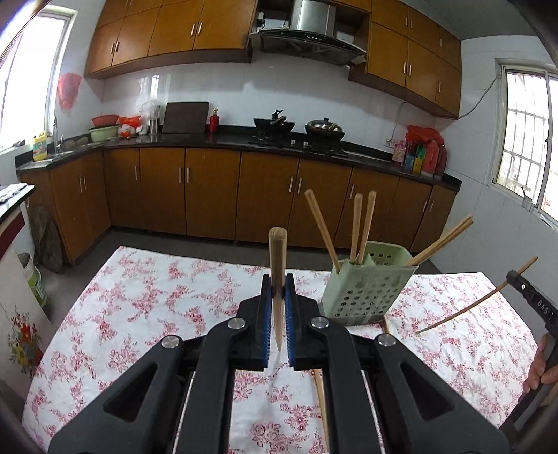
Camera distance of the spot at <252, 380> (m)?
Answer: 0.24
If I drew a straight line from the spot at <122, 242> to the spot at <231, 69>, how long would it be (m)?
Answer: 1.73
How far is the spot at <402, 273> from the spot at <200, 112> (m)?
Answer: 1.90
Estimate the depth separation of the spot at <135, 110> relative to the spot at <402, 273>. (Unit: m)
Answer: 1.25
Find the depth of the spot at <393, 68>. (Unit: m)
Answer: 1.20
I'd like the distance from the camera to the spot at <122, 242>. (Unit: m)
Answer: 1.40
